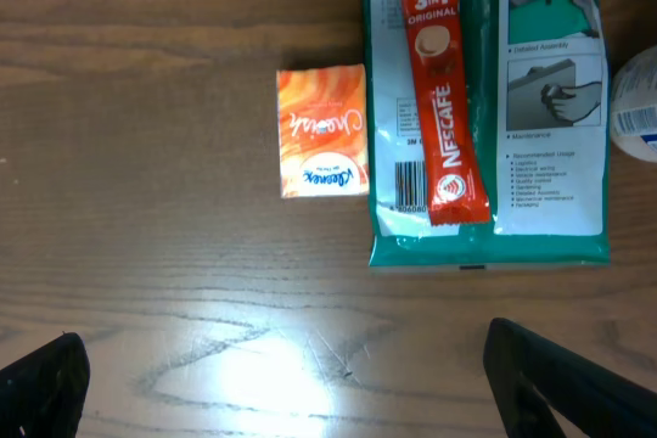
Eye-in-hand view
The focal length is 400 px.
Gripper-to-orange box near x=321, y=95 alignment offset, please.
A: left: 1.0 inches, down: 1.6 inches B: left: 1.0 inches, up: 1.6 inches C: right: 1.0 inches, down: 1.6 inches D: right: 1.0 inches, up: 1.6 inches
D: right: 1.0 inches, up: 1.6 inches
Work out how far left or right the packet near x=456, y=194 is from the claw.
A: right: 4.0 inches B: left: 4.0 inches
A: right: 4.0 inches
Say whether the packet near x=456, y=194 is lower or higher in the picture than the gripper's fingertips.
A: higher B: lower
A: higher
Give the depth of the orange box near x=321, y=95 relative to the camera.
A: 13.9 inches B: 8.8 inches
B: 8.8 inches
